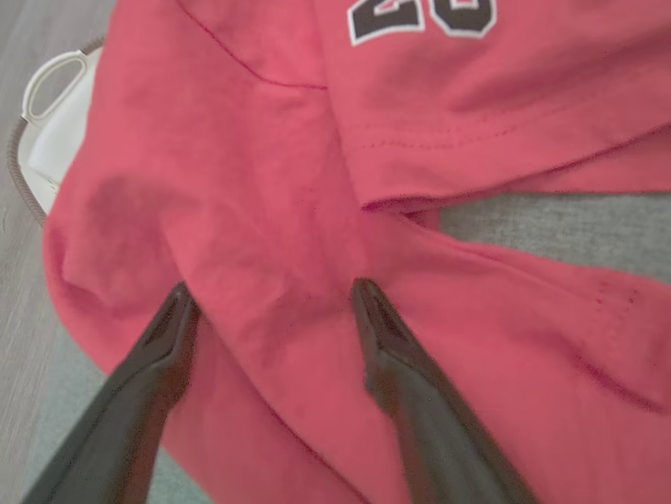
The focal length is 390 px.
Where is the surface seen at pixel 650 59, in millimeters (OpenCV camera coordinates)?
(73, -45, 98)

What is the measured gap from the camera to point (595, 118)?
10.0cm

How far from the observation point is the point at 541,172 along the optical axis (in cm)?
10.3

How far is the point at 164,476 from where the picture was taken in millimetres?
108

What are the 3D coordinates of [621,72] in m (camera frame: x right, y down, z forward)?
(0.067, -0.042, 0.099)

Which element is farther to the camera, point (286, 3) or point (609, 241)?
point (286, 3)

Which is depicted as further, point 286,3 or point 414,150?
point 286,3

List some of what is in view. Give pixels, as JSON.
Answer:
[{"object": "tub", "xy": [46, 116]}]

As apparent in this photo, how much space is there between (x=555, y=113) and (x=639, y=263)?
4.0 cm

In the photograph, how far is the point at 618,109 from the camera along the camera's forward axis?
0.099 metres

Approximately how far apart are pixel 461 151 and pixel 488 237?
0.88 inches

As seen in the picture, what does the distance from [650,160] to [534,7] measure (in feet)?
0.149

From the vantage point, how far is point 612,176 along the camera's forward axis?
10.0 centimetres

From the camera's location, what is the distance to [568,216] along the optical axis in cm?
10.0

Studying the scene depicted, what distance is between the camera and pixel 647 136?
0.100m

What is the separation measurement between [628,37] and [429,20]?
0.145ft

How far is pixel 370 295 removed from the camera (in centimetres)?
9.6
